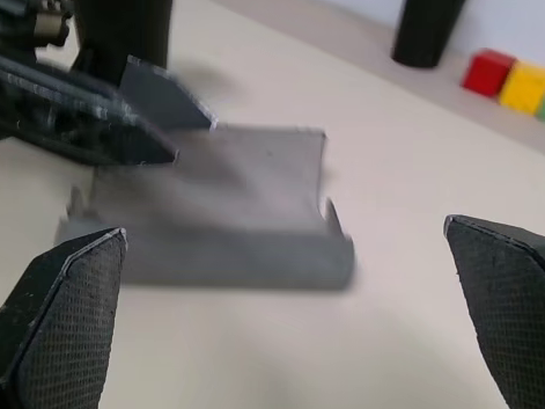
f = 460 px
- I need to know which of pixel (524, 263) and pixel (72, 183) is farther from the camera.
= pixel (72, 183)
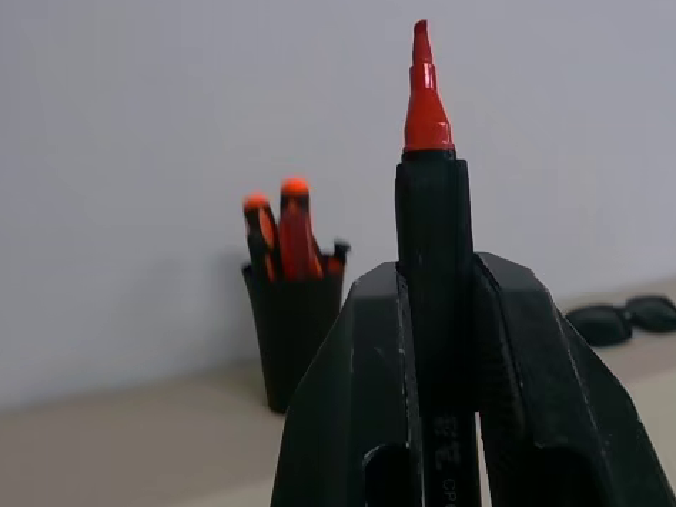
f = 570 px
- I need to know which of pixel (371, 343) and pixel (255, 245) is farther from the camera.
= pixel (255, 245)
